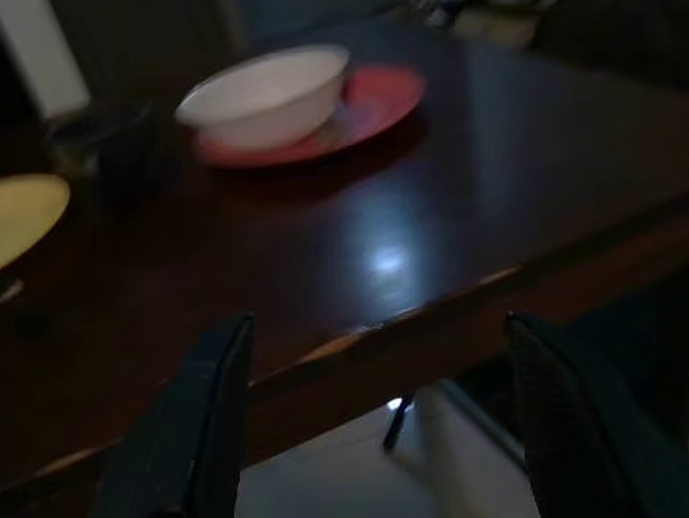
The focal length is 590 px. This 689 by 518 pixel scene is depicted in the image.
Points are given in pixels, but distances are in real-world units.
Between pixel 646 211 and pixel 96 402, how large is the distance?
1.017 ft

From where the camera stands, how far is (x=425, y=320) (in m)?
0.301

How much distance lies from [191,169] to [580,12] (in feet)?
1.876

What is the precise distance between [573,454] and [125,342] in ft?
0.938

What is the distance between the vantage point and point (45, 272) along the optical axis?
1.328ft

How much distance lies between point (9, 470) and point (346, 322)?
17.2 cm

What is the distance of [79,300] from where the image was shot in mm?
367

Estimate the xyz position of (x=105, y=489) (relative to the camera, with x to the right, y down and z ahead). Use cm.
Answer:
(-2.8, 2.7, 6.8)

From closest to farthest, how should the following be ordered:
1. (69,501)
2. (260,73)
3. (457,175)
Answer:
(69,501)
(457,175)
(260,73)

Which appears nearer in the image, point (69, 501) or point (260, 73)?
point (69, 501)

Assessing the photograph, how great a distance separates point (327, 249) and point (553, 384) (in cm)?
27.4

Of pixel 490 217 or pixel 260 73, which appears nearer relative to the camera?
pixel 490 217

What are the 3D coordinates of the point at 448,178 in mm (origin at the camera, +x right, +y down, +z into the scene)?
(70, -55, 404)

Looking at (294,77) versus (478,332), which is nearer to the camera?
(478,332)

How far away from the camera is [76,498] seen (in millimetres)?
267

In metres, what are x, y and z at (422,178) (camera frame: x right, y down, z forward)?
(0.054, -0.057, 0.412)

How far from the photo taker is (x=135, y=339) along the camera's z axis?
0.323m

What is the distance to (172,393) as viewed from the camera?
0.267 ft

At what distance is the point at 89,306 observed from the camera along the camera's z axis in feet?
1.181

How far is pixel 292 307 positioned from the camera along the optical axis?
318 millimetres

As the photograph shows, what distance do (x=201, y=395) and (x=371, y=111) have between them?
0.460m

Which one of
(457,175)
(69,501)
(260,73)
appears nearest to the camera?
(69,501)

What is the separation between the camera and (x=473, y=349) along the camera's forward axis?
32.4 cm
